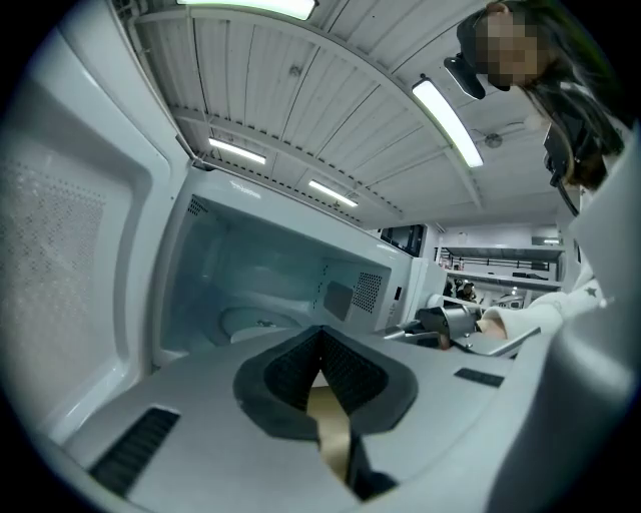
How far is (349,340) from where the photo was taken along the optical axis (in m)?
0.080

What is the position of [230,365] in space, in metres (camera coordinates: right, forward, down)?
(-0.040, 0.052, 0.048)

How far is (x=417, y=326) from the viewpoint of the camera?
0.153m

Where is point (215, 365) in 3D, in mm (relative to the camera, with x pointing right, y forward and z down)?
(-46, 50, 48)

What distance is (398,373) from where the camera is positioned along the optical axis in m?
0.049

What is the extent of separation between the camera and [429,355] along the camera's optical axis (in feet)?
0.184

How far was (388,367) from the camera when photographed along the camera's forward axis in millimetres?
54

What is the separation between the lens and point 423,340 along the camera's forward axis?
129mm

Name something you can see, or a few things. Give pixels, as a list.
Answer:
- turntable (255, 324)

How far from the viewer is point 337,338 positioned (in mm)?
84

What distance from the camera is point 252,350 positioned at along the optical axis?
0.217 ft
